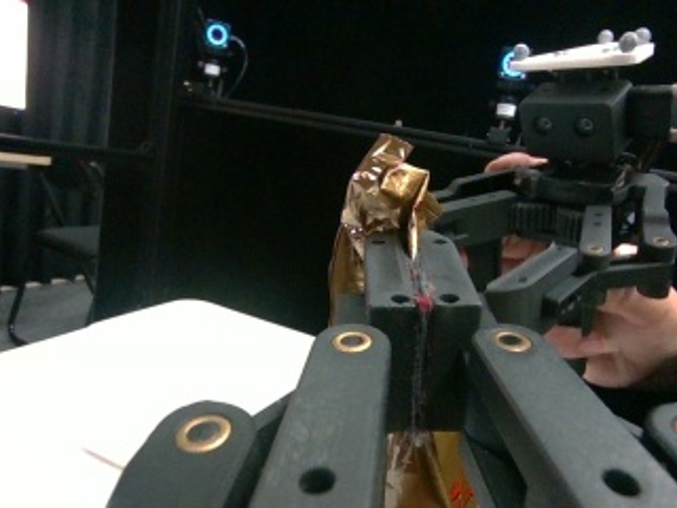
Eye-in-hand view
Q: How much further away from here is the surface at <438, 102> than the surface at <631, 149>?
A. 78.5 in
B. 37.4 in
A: B
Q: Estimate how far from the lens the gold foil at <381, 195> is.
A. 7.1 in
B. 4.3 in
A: B
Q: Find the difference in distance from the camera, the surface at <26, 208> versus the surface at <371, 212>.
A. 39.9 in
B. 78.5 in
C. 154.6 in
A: B
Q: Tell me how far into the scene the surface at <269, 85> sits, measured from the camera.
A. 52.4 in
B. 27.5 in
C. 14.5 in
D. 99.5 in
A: A
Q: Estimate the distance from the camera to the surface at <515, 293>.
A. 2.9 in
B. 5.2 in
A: B
